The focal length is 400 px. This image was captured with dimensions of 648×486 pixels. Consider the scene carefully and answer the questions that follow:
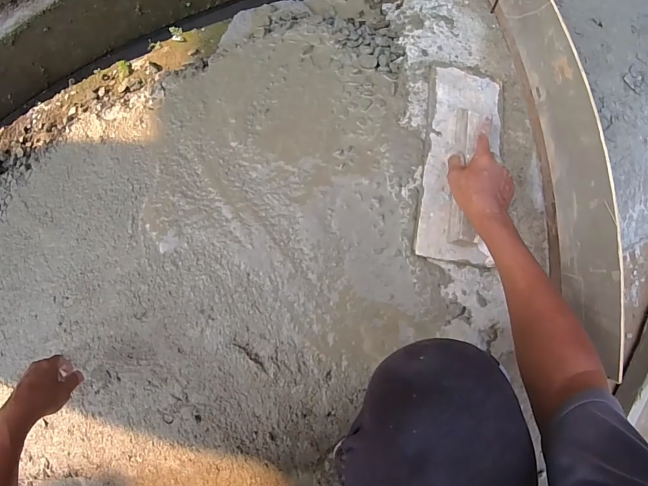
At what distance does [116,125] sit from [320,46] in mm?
399

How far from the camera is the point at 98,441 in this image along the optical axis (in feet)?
1.823

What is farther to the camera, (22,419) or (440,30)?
(440,30)

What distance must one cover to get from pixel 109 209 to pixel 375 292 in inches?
18.43

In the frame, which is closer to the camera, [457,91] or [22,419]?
[22,419]

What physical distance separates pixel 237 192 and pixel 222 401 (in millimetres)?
333

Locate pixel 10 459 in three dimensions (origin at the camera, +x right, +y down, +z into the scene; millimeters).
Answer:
(-343, 227, 283)

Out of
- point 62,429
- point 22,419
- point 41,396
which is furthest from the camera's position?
point 62,429

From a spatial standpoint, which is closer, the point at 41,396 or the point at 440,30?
the point at 41,396

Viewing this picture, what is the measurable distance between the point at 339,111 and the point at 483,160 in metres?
0.253

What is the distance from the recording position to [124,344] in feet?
1.916

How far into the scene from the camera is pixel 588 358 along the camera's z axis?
1.128ft

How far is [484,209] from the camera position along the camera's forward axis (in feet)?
1.616

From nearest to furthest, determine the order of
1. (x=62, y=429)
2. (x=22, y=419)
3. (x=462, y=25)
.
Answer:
(x=22, y=419) < (x=62, y=429) < (x=462, y=25)

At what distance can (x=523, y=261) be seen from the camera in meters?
0.441

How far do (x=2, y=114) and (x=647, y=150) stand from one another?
6.357 feet

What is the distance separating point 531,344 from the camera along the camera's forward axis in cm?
39.7

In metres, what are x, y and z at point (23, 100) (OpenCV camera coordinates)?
(-1.086, -0.559, 1.083)

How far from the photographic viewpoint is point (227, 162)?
0.626 metres

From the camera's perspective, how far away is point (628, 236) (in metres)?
0.612

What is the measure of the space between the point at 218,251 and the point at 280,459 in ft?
1.140

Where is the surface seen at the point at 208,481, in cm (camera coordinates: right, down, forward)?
(-19.1, 39.1, 55.1)

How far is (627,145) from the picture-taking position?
1.940 ft
